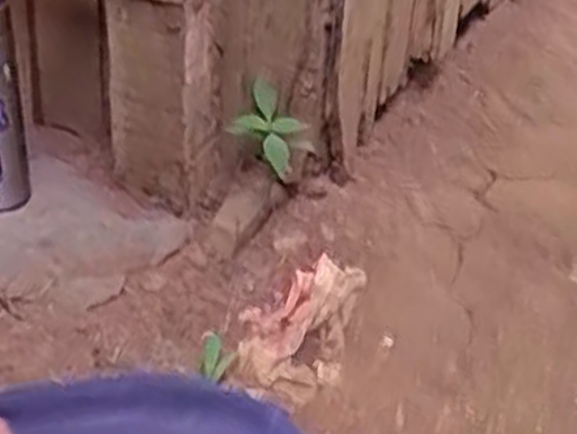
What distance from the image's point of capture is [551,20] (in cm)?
230.9

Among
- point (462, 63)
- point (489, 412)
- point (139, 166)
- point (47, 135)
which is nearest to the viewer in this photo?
point (489, 412)

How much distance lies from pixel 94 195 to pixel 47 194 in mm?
59

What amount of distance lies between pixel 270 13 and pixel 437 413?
1.543 ft

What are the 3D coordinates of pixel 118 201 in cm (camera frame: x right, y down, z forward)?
(-19.6, -1.8, 113.6)

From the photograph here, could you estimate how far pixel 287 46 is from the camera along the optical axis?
1097mm

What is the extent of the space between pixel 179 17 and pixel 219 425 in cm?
68.7

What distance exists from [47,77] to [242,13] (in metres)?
0.302

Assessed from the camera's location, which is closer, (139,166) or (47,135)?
(139,166)

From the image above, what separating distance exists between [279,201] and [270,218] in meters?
0.028

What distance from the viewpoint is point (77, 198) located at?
1116 millimetres

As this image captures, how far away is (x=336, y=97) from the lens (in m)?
1.146

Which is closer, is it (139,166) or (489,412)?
(489,412)

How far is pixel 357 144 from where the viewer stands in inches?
49.94

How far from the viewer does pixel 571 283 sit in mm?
1231

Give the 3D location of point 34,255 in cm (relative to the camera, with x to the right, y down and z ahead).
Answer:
(-26.6, 4.0, 104.4)

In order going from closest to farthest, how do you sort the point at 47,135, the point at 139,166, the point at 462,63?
the point at 139,166 < the point at 47,135 < the point at 462,63

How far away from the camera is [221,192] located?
1160 mm

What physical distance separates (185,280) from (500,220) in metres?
0.456

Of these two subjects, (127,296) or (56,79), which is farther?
(56,79)

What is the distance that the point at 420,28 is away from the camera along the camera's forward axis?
136.9 cm

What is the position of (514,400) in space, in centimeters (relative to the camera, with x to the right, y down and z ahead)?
(24.2, 19.6, 103.7)

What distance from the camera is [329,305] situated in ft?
3.547
